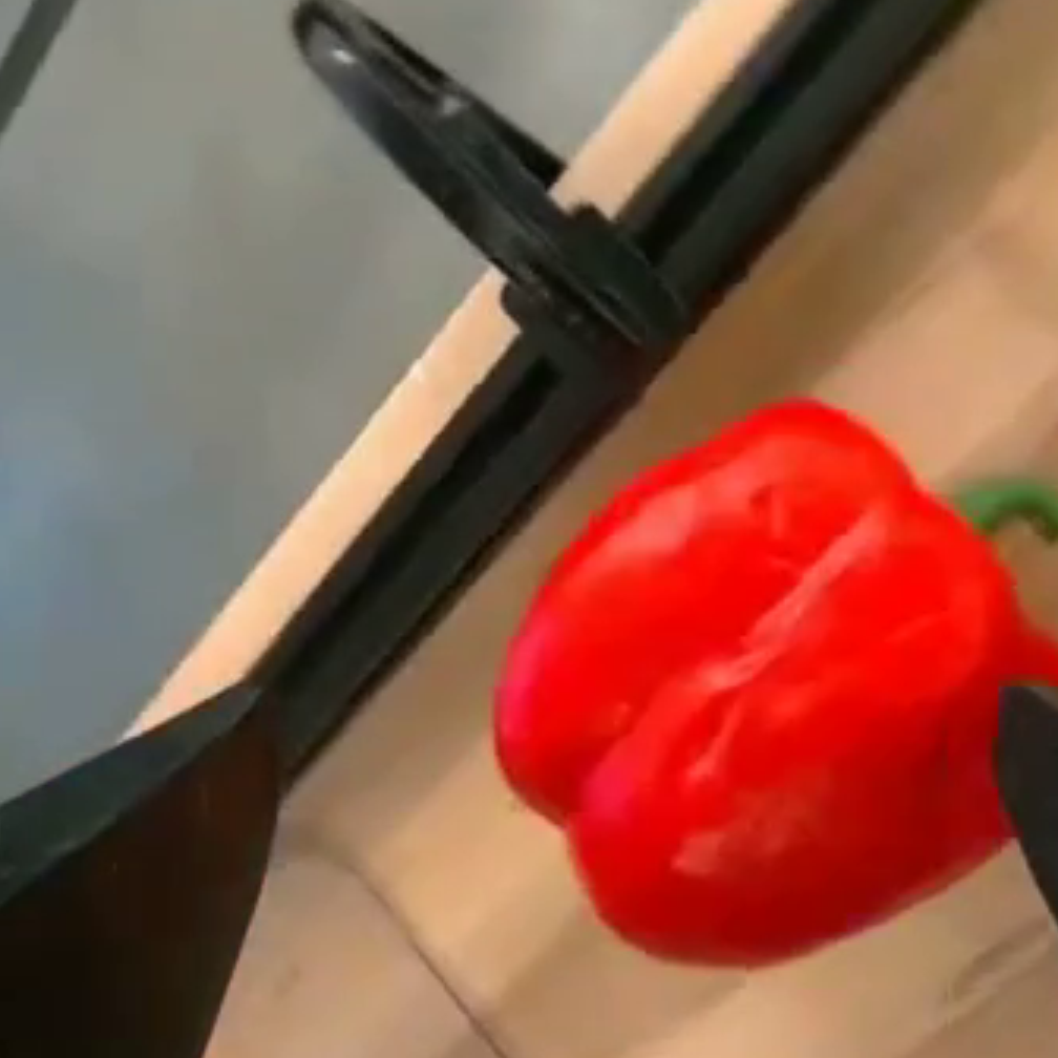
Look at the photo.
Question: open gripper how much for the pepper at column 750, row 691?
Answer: 7.3 centimeters

